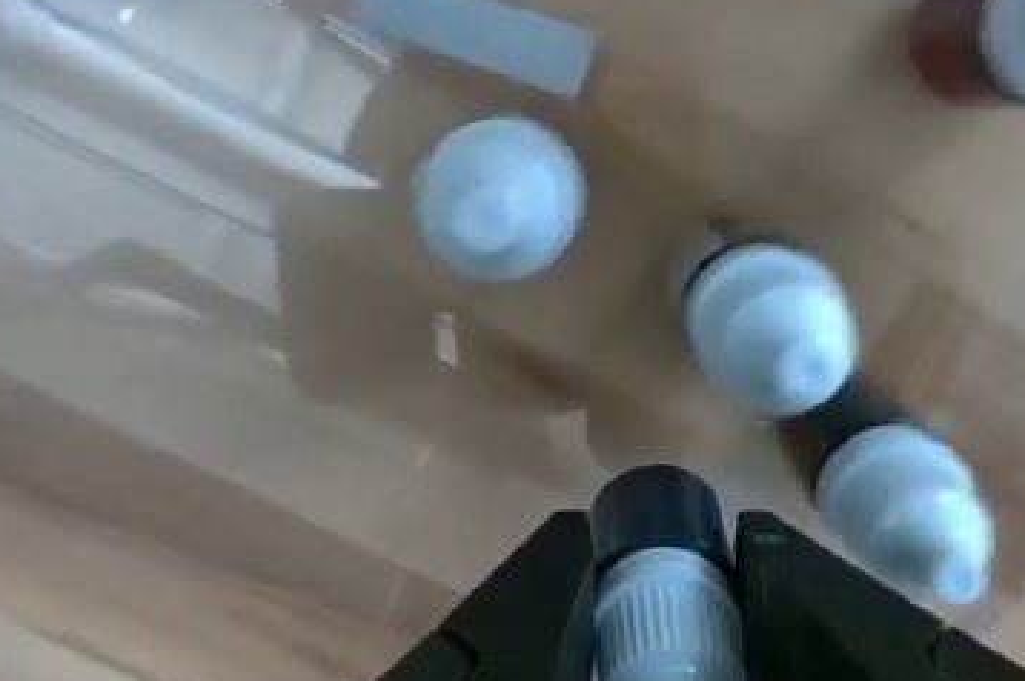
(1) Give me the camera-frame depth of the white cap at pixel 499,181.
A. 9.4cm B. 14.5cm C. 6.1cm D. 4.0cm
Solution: A.
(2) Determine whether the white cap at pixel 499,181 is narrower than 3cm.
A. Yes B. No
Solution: A.
